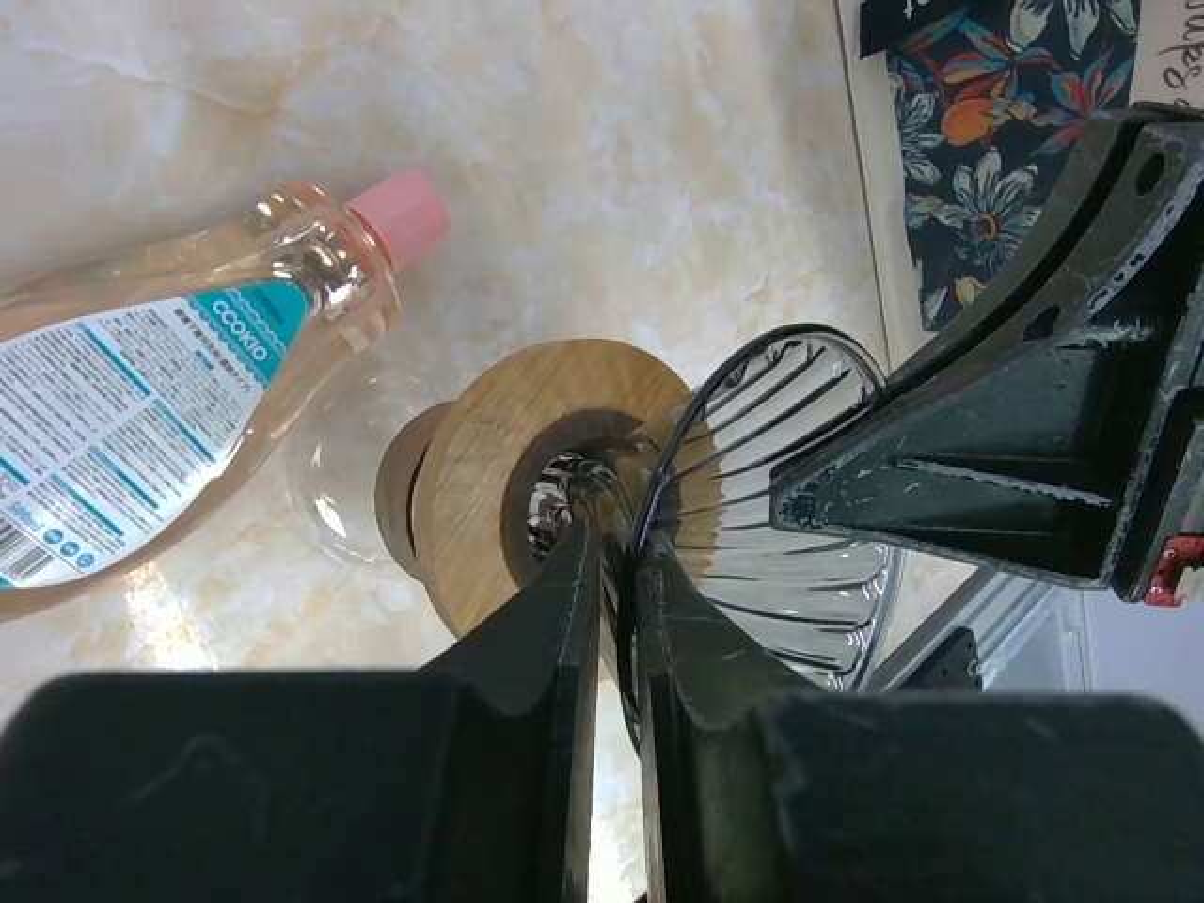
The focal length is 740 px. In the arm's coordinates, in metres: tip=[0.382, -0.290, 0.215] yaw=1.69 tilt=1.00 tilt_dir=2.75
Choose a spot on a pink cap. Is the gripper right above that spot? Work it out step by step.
Pink cap: pixel (401, 217)
Spot straight below the gripper: (500, 520)
Error right in the picture: about 0.012 m (measured parallel to the ground, though from here the point appears left of the landing spot)
Error up in the picture: about 0.101 m
Picture right, in the arm's axes = (cos(yaw), sin(yaw)) = (cos(1.69), sin(1.69)) = (-0.119, 0.993)
Picture up, in the arm's axes = (-sin(yaw), cos(yaw)) = (-0.993, -0.119)
Move = error right * picture right + error up * picture up = 0.012 * (-0.119, 0.993) + 0.101 * (-0.993, -0.119) = (-0.102, 0.000) m
New position = tip + move = (0.382, -0.290) + (-0.102, 0.000) = (0.280, -0.290) m
Length of the move = sqrt((-0.102)^2 + 0.000^2) = 0.102 m
Lined up (within 0.02 m)? 0.102 >= 0.02, so no
